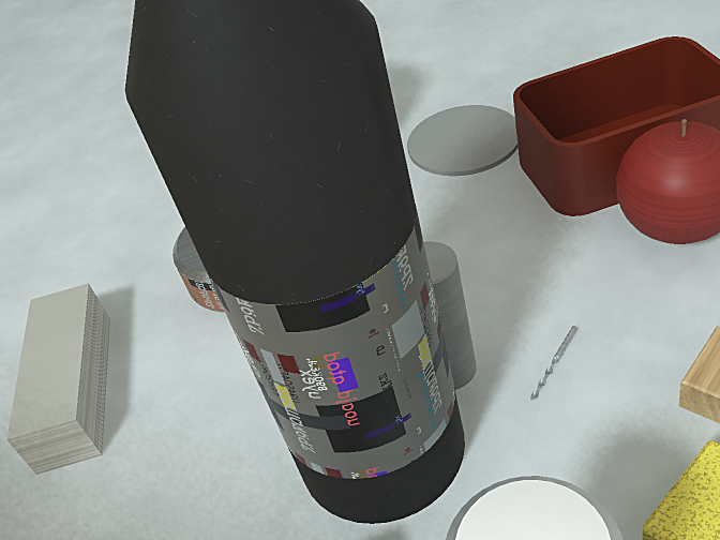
What's the z-distance of the block at (61, 380) from the camera?
47.7 centimeters
Is the surface at (690, 144) nearer the camera than the bin at (613, 106) is?
yes
Estimate the true distance between the bin at (613, 106) and the block at (61, 380).
41.1 centimeters
From the surface at (362, 453), how far is the surface at (525, 391)?
11.9 centimeters
Tell me the distance from the viewpoint to the surface at (42, 361).
49.2 centimeters
Not the pixel distance, the real one: how far is the surface at (218, 141) from the surface at (42, 361)?
29.1 centimeters
The surface at (690, 144) from the surface at (196, 78), distance?
31.4 centimeters
How much larger is the depth of the surface at (525, 391) than that of the surface at (218, 141)?
18.7 centimeters
